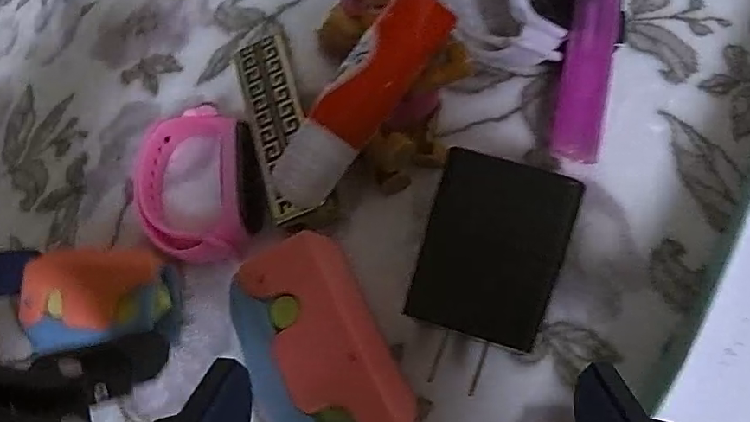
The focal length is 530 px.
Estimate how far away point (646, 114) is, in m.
0.18
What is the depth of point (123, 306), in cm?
15.5
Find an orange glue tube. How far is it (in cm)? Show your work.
Position in the image: (415, 25)
Edges: (336, 78), (388, 117)
Size in the image = sqrt((388 - 336)^2 + (117 - 78)^2) = 65 px
Physical size ≈ 1.9 cm
Depth = focal length * physical size / size in the image = 530 * 1.9 / 65 = 15.5 cm
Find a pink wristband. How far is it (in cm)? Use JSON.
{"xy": [227, 235], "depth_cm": 17.1}
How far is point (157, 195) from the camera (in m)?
0.19
